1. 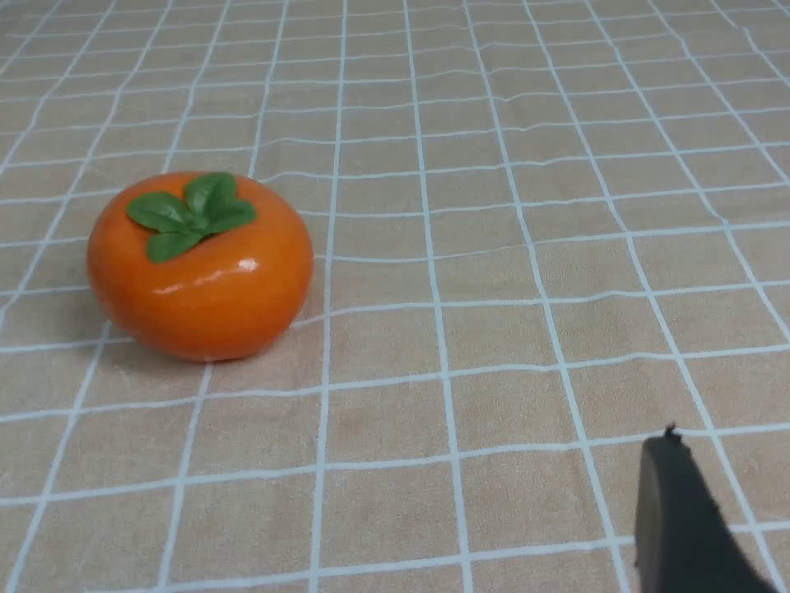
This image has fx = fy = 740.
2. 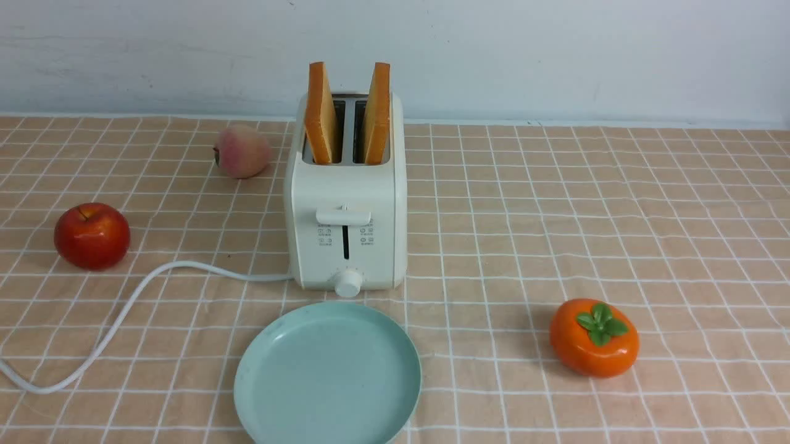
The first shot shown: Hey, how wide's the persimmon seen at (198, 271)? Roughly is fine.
9 centimeters or so.
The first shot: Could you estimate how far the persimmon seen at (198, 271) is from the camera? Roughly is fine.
It's roughly 28 centimeters from the lens.
